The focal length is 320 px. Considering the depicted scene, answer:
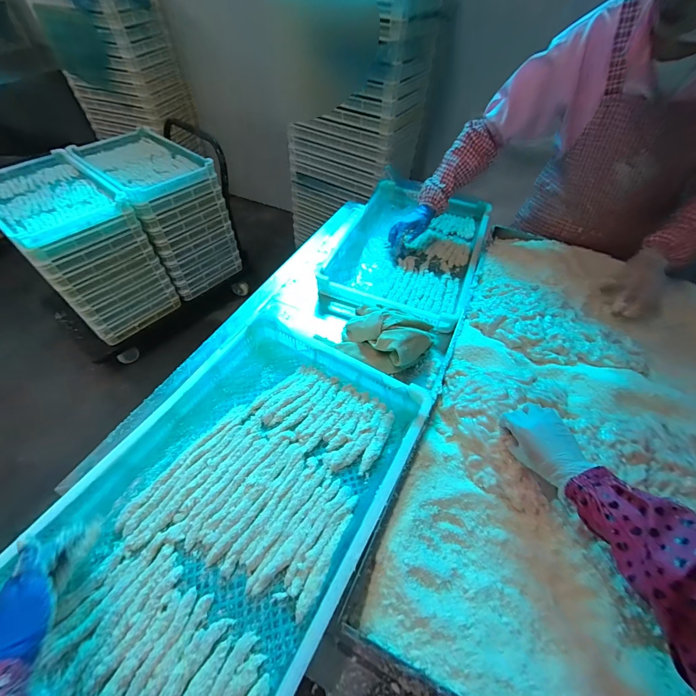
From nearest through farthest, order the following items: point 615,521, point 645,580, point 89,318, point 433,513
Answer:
point 645,580, point 615,521, point 433,513, point 89,318

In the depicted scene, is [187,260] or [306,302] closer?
[306,302]

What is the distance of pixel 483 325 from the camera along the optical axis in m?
0.702

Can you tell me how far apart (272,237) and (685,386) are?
233.4 cm

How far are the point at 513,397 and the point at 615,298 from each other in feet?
1.389

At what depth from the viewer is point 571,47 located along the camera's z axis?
71.0 cm

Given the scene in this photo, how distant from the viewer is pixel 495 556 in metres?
0.472

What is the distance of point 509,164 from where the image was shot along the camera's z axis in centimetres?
125.8

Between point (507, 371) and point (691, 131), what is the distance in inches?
27.30

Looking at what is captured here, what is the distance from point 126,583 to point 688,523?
0.638 meters

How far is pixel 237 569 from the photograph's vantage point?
433 millimetres

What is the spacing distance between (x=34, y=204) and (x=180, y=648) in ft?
5.462

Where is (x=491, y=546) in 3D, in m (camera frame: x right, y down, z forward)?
(0.215, 0.296, 0.479)

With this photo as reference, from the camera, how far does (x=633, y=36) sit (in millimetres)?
662

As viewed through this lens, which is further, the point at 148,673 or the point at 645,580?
the point at 148,673

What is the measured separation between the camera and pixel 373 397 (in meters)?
0.596

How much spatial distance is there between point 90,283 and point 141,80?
1553 millimetres

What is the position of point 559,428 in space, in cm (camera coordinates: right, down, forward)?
(30.1, 11.4, 45.6)

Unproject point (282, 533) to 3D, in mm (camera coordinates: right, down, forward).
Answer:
(-93, 263, 455)

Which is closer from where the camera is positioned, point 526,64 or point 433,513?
point 433,513

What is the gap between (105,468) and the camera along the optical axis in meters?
0.478

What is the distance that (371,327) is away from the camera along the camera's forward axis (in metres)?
0.717

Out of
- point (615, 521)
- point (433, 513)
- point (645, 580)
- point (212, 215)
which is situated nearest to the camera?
point (645, 580)
